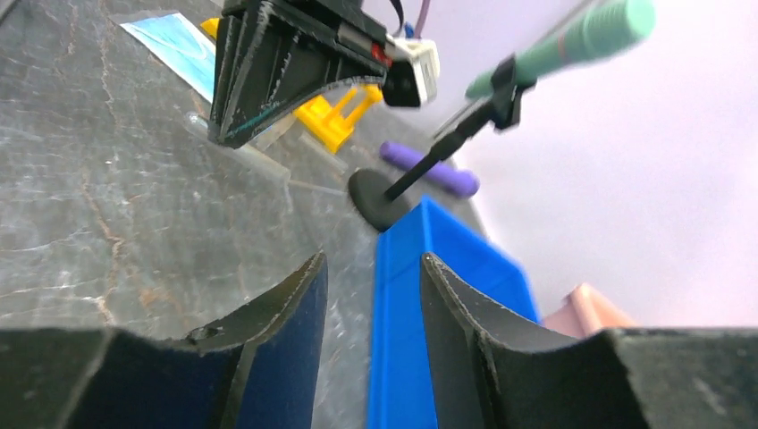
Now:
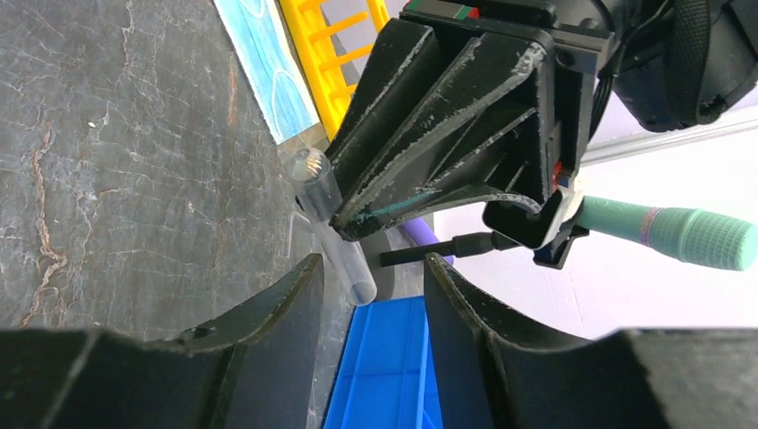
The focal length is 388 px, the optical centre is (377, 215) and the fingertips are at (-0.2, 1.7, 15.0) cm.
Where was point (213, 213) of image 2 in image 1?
[216, 195]
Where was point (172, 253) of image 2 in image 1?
[193, 225]
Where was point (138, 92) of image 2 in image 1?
[132, 135]
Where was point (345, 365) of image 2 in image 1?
[379, 280]
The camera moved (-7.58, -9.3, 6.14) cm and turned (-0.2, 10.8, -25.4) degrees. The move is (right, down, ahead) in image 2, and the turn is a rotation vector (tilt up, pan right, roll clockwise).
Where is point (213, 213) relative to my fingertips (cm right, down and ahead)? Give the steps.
In image 1: (216, 195)
Lens distortion: small
Corrected for the turn = (216, 195) rotated by (0.2, -10.8, 25.4) degrees = (152, 101)
Parallax in y = 101 − 213 = -112 px
Pixels from centre = 101 − 215 = -114 px
Depth = (focal length × move down − pixels from centre × move ahead) ÷ parallax = (388 × (-9.3) − (-114) × 6.14) ÷ (-112) = (-3608.4 − (-699.96)) ÷ (-112) = -2908.44 ÷ (-112) = 26.0 cm
Right of the camera = (x − centre x) × depth ÷ focal length = (213 − 377) × 26.0 ÷ 388 = -11.0 cm
Down from the camera = (y − centre y) × depth ÷ focal length = (213 − 215) × 26.0 ÷ 388 = -0.1 cm
Offset = (right, down, depth) − fingertips = (-11.0, -0.1, 26.0) − (-0.2, 1.7, 15.0) = (-10.8, -1.8, 11.0) cm
Is that point where the fingertips would close? no
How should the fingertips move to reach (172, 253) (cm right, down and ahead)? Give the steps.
In image 1: (193, 225)
Lens distortion: small
Corrected for the turn = (193, 225) rotated by (0.2, -10.8, 25.4) degrees = (112, 118)
Parallax in y = 118 − 253 = -135 px
Pixels from centre = 118 − 215 = -97 px
Depth = (focal length × move down − pixels from centre × move ahead) ÷ parallax = (388 × (-9.3) − (-97) × 6.14) ÷ (-135) = (-3608.4 − (-595.58)) ÷ (-135) = -3012.82 ÷ (-135) = 22.3 cm
Right of the camera = (x − centre x) × depth ÷ focal length = (172 − 377) × 22.3 ÷ 388 = -11.8 cm
Down from the camera = (y − centre y) × depth ÷ focal length = (253 − 215) × 22.3 ÷ 388 = 2.2 cm
Offset = (right, down, depth) − fingertips = (-11.8, 2.2, 22.3) − (-0.2, 1.7, 15.0) = (-11.6, 0.5, 7.3) cm
Is that point where the fingertips would close? no
